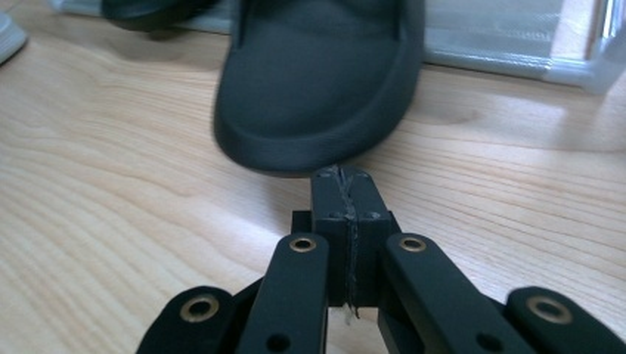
I'd like the distance from the camera to the spot at pixel x=254, y=59. (in cm) Return JSON.
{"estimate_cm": 16.2}
the depth at the spot at pixel x=504, y=142 in cm? Return JSON.
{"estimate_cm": 14.7}
Along the viewing direction, how far away is the spot at pixel x=157, y=244 in cm? Return JSON.
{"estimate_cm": 15.8}
